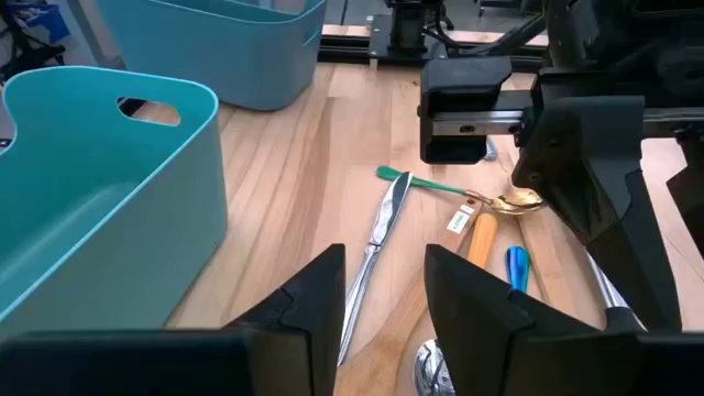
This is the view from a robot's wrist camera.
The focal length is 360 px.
<question>I need to know whether the gold spoon at (517, 202) is less than 0.17 metres from the hand's fingertips. True or false?</question>
<answer>False.</answer>
